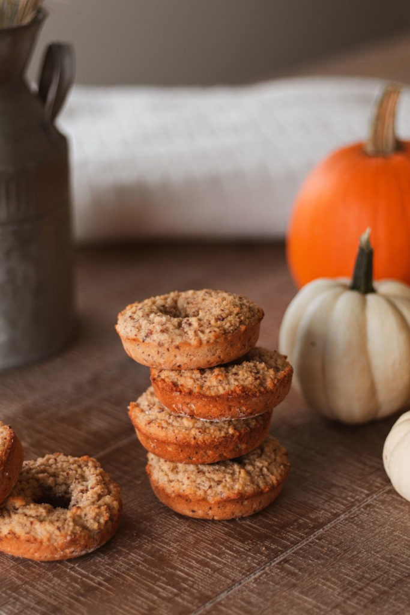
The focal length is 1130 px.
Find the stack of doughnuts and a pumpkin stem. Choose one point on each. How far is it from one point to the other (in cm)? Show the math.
Stack of doughnuts: pixel (208, 402), depth ~ 58.8 cm
Pumpkin stem: pixel (384, 125), depth ~ 81.3 cm
Difference in the image plane ~ 22.0 cm
Depth difference = 81.3 - 58.8 = 22.5 cm
Straight-line distance = sqrt(difference in the image plane**2 + depth difference**2) = sqrt(22.0**2 + 22.5**2) = 31.5 cm
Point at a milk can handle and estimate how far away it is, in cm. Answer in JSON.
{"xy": [56, 77], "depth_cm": 76.0}
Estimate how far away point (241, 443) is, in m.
0.605
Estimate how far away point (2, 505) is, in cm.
59.1
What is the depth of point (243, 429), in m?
0.603
